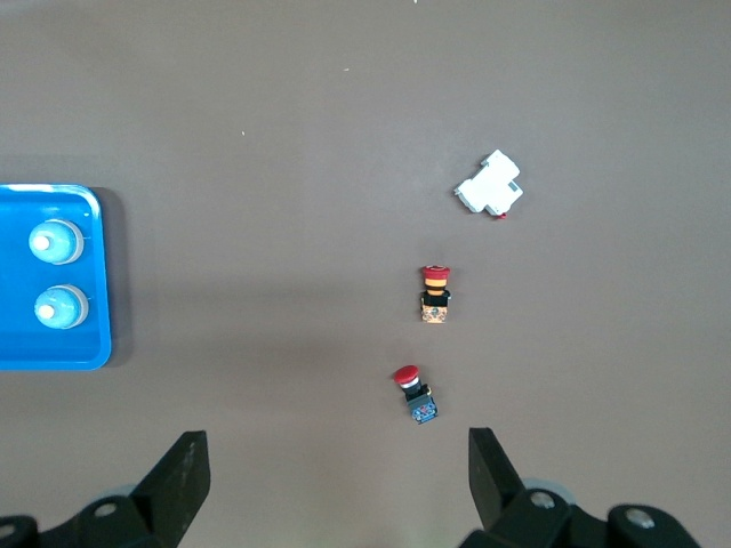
Operator: Measure the spot @ (55, 243) to the tray @ (101, 284), straight line. (in centimeters) Answer in JSON.
Robot: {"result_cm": 7.9}
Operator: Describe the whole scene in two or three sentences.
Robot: A plain grey surface is seen from above, with a tray at the left edge holding two rounded items with white tips. To the right lie two small toy figures with red tops and a white toy-like object with a bit of red. Two black gripper fingers reach in from the bottom.
Operator: Check: the spot @ (55, 243) nearer than 46cm to camera? Answer in JSON.
Robot: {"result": false}
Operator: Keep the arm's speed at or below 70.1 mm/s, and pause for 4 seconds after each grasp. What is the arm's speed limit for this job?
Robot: The arm's speed limit is 70.1 mm/s.
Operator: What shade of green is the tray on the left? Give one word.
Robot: Blue
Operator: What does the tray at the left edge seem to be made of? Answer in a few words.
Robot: Shiny, smooth plastic
